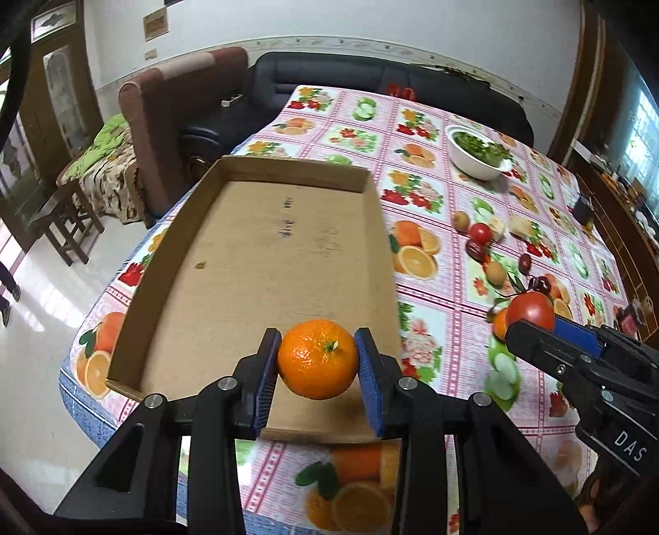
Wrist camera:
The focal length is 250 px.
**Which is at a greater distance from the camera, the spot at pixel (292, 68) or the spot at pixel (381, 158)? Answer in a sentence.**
I'd go with the spot at pixel (292, 68).

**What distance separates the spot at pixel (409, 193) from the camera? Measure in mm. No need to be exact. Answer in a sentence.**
Its depth is about 337 mm.

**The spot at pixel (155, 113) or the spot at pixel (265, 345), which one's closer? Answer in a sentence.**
The spot at pixel (265, 345) is nearer the lens.

